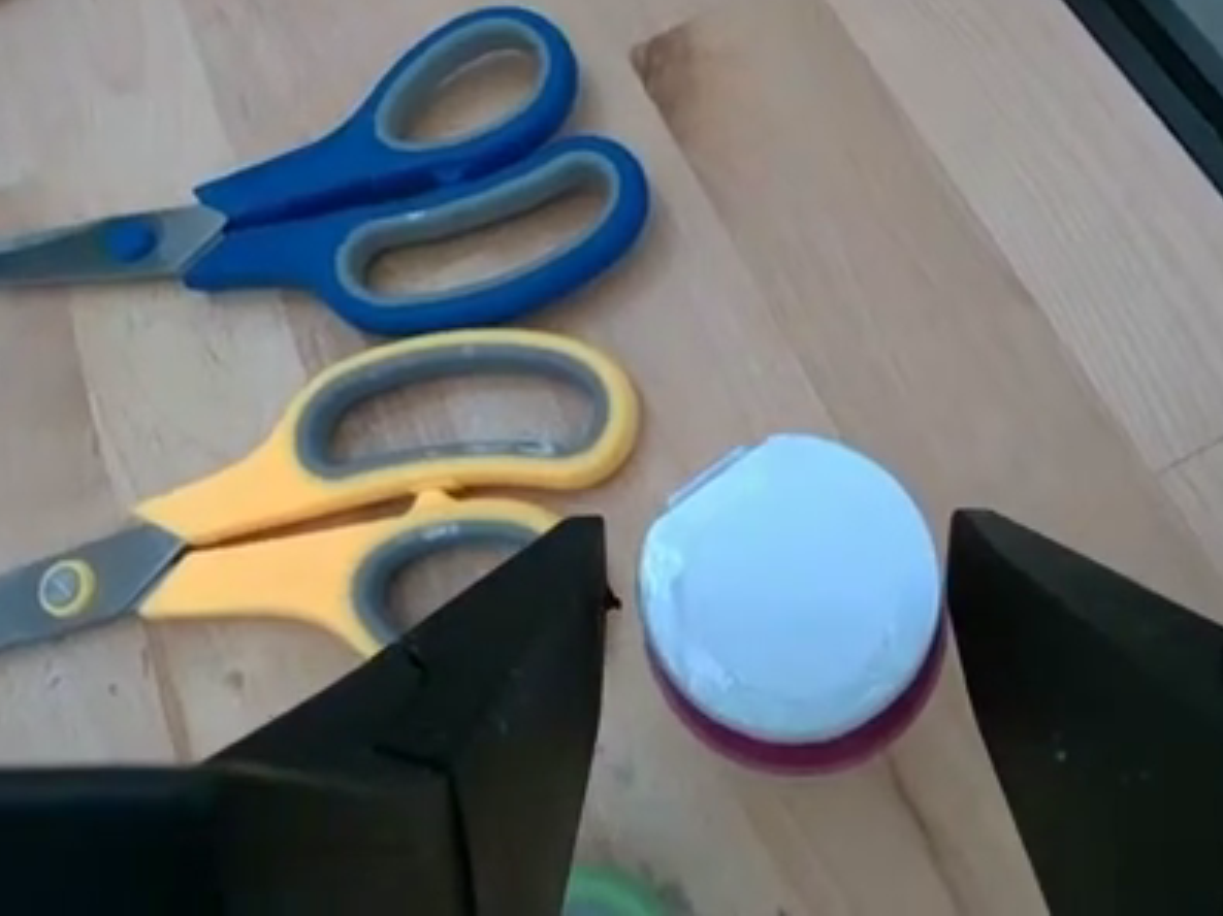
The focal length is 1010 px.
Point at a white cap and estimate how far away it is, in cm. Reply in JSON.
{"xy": [787, 555], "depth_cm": 8.8}
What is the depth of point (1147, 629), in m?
0.075
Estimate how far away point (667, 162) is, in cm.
21.7
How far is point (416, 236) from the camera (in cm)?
21.1
